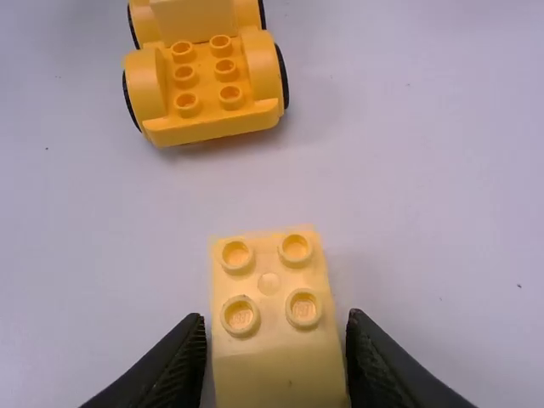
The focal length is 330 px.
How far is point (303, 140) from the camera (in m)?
0.139
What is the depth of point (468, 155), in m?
0.132
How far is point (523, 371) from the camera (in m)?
0.093
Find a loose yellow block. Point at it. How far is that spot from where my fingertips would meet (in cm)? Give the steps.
Where the fingertips would meet: at (275, 330), depth ≈ 9.5 cm
Loose yellow block: at (272, 341), depth ≈ 8.0 cm
Forward = object depth − fingertip depth = 8.0 − 9.5 = -1.5 cm
Right of the fingertips ≈ -0.1 cm
Down from the fingertips ≈ -0.3 cm
Straight-line distance = √(forward² + right² + down²) = √((-1.5)² + (-0.1)² + (-0.3)²) = 1.5 cm
